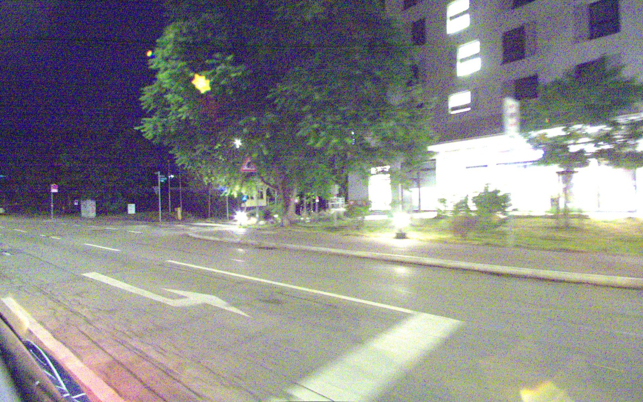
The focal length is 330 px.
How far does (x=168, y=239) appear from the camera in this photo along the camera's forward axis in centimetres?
1368

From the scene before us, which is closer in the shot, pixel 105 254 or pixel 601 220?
pixel 105 254

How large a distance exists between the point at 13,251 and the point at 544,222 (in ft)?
62.5

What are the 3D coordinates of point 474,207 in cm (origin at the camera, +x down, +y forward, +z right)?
(27, 1210, 572)

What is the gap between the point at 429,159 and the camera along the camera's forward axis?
554 inches

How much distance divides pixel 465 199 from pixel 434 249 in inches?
184

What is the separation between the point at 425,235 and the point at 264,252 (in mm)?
5357

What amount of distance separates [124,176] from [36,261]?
81.7 ft

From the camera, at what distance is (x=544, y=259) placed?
698 cm

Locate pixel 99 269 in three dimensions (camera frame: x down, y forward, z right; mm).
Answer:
(1502, 7459, -4833)

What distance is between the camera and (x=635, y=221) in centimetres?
1218

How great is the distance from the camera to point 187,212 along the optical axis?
139 ft

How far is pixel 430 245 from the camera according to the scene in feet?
30.0

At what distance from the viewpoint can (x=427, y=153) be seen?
14.0 m

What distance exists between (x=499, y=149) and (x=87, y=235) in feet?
73.2

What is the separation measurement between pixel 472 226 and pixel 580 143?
250 inches

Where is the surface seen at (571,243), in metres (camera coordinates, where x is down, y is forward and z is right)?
(1.10, 8.80, 6.72)

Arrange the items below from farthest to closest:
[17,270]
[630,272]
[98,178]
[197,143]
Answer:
1. [98,178]
2. [197,143]
3. [17,270]
4. [630,272]

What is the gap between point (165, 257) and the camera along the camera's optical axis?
889 centimetres

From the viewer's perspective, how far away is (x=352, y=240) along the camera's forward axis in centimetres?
1055

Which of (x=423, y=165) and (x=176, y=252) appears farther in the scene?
(x=423, y=165)

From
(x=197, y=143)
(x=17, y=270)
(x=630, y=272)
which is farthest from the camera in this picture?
(x=197, y=143)
